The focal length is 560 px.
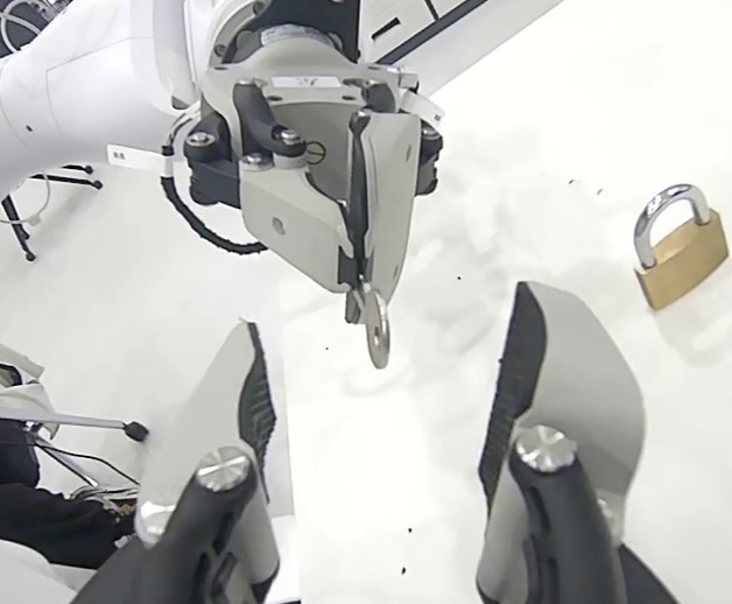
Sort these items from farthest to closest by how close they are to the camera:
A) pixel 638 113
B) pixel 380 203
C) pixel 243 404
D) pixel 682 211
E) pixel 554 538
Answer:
1. pixel 638 113
2. pixel 682 211
3. pixel 380 203
4. pixel 243 404
5. pixel 554 538

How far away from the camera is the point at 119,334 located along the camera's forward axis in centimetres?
231.3

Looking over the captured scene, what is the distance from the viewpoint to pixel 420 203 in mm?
439

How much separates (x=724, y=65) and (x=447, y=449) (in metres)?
0.285

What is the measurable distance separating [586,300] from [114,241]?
302.3 cm

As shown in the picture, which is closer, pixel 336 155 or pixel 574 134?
pixel 336 155

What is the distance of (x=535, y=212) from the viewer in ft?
1.185

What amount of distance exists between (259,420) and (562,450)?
55 millimetres

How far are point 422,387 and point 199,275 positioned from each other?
194.1 centimetres

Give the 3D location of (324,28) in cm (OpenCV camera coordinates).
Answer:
(-1.4, -11.6, 24.2)

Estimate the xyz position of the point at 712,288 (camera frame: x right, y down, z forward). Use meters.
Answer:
(0.169, -0.006, 0.265)

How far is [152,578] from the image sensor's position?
7.1 cm

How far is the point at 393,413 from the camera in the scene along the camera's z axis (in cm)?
33.7

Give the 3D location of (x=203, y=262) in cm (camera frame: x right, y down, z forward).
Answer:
(-60.9, -15.3, 221.6)

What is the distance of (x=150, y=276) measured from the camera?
2.444 m

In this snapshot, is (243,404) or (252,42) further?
(252,42)

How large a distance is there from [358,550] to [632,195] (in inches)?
10.03

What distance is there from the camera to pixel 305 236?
0.522ft

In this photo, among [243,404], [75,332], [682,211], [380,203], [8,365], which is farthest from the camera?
[75,332]

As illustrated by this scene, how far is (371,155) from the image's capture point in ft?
0.504

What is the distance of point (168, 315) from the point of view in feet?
7.002

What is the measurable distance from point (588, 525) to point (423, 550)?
0.743ft
